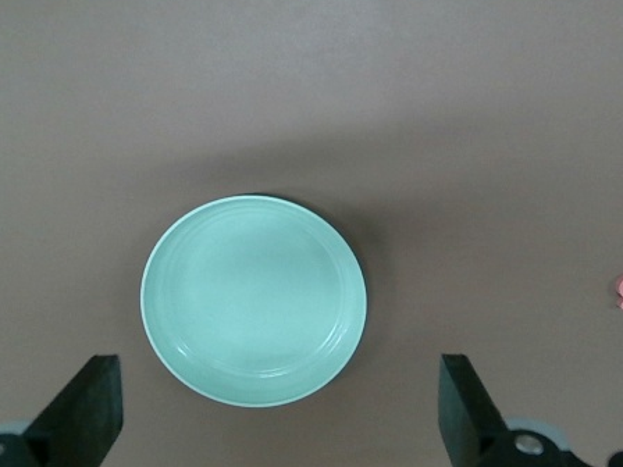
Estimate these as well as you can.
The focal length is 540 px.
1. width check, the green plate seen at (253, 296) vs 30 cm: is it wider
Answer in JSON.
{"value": false}
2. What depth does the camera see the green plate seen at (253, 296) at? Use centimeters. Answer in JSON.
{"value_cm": 49.1}
